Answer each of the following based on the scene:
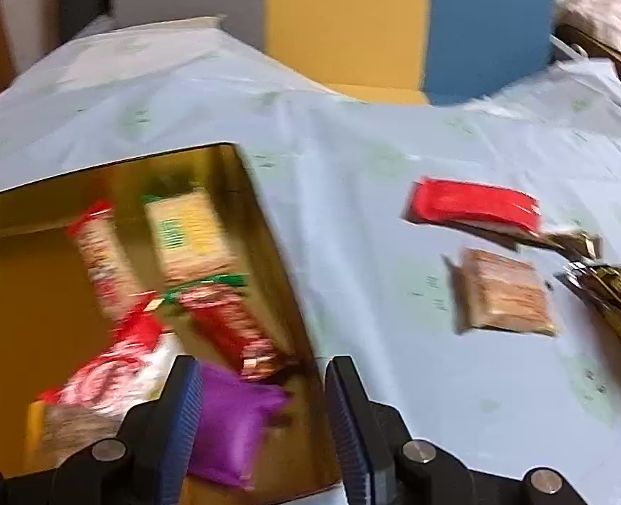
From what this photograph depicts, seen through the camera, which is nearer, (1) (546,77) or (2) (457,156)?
(2) (457,156)

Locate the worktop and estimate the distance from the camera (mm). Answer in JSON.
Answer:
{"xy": [379, 181], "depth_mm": 401}

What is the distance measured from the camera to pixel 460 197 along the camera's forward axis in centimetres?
36.5

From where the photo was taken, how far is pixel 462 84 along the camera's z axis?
1.000 m

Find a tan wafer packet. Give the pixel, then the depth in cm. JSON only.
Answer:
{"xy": [507, 302], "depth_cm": 28.3}

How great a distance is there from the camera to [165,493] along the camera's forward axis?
70 mm

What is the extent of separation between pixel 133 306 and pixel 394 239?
0.206 meters

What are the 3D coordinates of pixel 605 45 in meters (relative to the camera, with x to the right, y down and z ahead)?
(0.871, -0.581, 0.940)

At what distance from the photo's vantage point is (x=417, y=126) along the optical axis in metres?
0.484

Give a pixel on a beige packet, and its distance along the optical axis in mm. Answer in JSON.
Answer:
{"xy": [187, 235], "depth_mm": 307}

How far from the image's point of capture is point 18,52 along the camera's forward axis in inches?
44.61

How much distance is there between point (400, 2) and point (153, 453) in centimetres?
105.1

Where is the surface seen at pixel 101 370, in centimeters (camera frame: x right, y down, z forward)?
(-12.2, 7.0, 22.9)

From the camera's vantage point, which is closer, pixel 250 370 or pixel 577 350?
pixel 250 370

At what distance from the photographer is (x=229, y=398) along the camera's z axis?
0.703 feet

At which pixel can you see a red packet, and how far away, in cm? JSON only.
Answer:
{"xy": [475, 206], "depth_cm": 35.4}

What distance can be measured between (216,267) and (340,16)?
33.03 inches

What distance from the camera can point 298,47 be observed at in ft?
3.100

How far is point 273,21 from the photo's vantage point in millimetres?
904

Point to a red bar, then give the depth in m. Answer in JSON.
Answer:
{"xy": [234, 331], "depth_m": 0.254}

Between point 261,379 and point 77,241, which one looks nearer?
point 261,379

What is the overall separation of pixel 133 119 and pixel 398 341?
14.92 inches

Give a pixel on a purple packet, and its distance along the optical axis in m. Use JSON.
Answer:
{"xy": [234, 423], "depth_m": 0.205}
